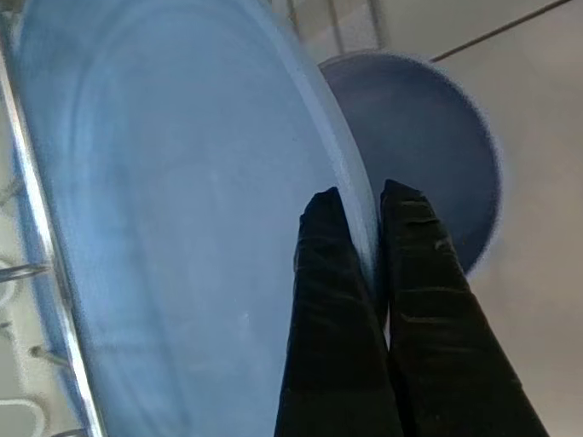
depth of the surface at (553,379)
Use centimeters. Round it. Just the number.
33
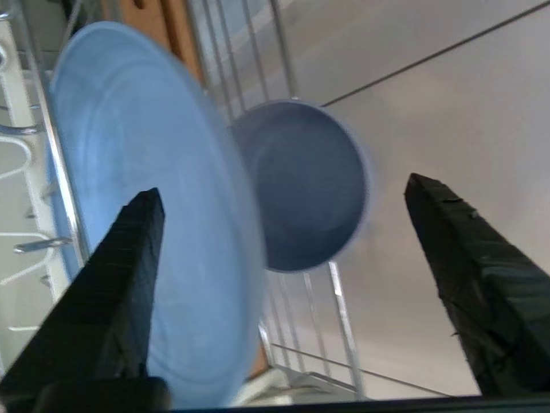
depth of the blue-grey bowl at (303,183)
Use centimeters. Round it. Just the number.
24
